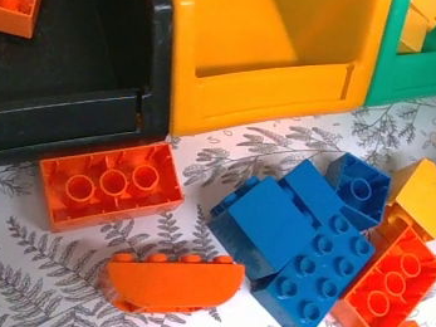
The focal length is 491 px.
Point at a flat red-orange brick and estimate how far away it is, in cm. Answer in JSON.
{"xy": [112, 184], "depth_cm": 23.6}
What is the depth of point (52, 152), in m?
0.222
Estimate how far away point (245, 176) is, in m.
0.280
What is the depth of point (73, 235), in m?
0.240
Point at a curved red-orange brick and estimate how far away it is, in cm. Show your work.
Location: (172, 281)
Edge pixels: (102, 282), (241, 285)
Apparent size = sqrt((241 - 102)**2 + (285 - 282)**2) = 139 px
True size ~ 6.6 cm
Depth = focal length * true size / apparent size = 491 * 6.6 / 139 = 23.3 cm
